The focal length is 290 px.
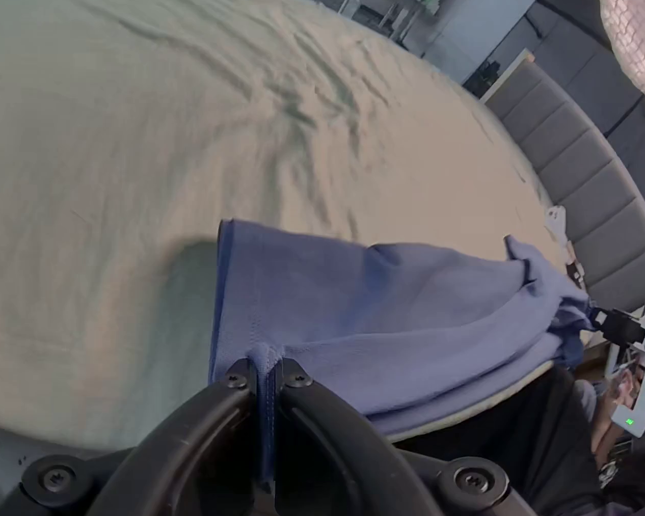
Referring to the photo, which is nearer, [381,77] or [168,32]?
[168,32]

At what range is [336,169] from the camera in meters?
0.260

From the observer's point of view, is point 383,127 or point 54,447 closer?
point 54,447

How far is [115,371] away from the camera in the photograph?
10.6 centimetres

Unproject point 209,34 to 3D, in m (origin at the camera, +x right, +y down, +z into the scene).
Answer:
(-0.134, -0.289, 0.279)

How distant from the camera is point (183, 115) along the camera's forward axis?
195mm

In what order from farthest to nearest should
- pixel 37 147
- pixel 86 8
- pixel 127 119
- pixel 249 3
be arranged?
pixel 249 3
pixel 86 8
pixel 127 119
pixel 37 147

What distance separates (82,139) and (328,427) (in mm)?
218

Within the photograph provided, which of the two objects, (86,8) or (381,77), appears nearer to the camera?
(86,8)

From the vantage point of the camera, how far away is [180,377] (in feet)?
0.403

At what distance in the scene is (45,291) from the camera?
0.322 feet

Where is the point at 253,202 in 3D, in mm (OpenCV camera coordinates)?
(-47, -38, 194)

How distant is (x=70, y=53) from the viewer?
157 mm

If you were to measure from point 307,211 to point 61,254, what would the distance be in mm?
167

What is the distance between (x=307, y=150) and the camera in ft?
0.823

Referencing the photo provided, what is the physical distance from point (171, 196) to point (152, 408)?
124 millimetres

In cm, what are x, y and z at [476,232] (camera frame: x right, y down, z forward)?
(21.2, -3.1, 36.7)

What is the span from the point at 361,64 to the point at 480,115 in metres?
0.684

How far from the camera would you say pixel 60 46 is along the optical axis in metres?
0.154

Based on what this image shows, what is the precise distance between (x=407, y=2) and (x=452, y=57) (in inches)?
31.64

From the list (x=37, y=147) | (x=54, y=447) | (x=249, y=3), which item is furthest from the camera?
(x=249, y=3)

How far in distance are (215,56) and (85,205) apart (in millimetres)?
239

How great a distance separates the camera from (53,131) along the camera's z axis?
0.417 feet
